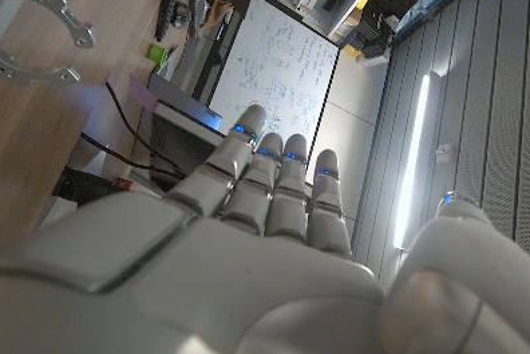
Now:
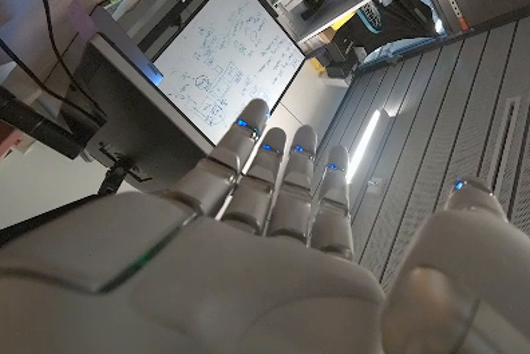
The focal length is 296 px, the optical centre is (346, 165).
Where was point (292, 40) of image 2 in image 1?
[322, 36]
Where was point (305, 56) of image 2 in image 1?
[339, 47]
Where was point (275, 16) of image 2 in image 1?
[300, 19]
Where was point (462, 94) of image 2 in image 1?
[519, 23]
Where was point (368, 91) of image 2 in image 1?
[411, 58]
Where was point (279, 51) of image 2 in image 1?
[313, 52]
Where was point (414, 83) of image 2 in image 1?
[458, 32]
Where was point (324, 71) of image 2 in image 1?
[361, 54]
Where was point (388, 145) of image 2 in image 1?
[447, 107]
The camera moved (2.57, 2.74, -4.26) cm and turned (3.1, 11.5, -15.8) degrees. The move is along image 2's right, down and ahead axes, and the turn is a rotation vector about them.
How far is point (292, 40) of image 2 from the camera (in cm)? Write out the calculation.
Same point in image 1: (322, 36)
Lens distortion: small, but non-square pixels can throw off triangulation
Depth ≈ 238.5 cm
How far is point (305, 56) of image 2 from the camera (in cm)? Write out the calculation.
Same point in image 1: (339, 47)
Lens distortion: small, but non-square pixels can throw off triangulation
Depth ≈ 248.1 cm
